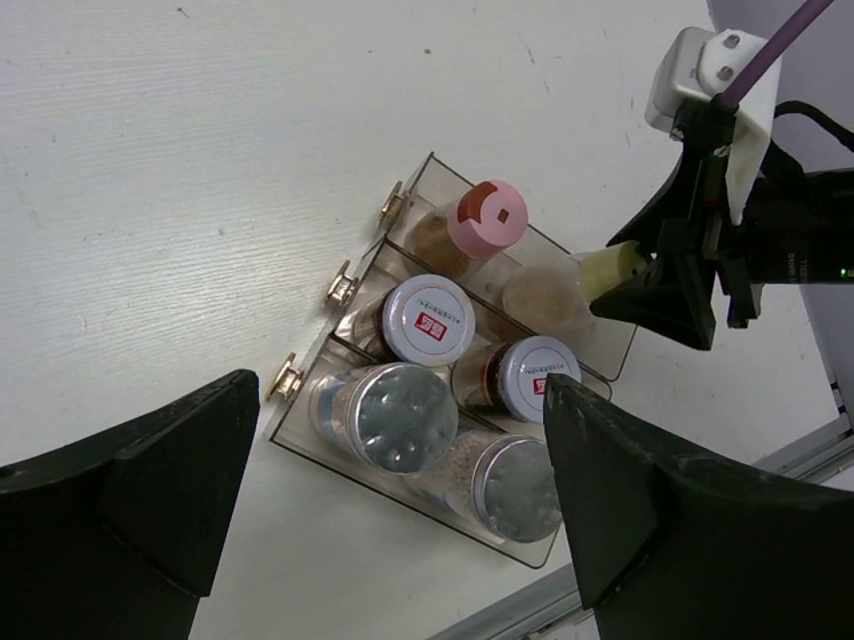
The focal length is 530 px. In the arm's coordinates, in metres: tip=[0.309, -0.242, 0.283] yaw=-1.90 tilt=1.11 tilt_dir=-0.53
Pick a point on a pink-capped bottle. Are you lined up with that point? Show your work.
Pink-capped bottle: pixel (458, 236)
Where the gripper would land, going straight down: (279, 407)
Error right in the image: about 0.102 m
Error up in the image: about 0.114 m
Image right, in the arm's axes = (cos(yaw), sin(yaw)) = (cos(-1.90), sin(-1.90)) = (-0.323, -0.946)
Image up, in the arm's axes = (-sin(yaw), cos(yaw)) = (0.946, -0.323)
Move = error right * image right + error up * image up = 0.102 * (-0.323, -0.946) + 0.114 * (0.946, -0.323) = (0.075, -0.133) m
New position = tip + move = (0.309, -0.242) + (0.075, -0.133) = (0.384, -0.375) m
Distance to move = sqrt(0.075^2 + (-0.133)^2) = 0.153 m
Lined up (within 0.02 m)? 0.153 >= 0.02, so no
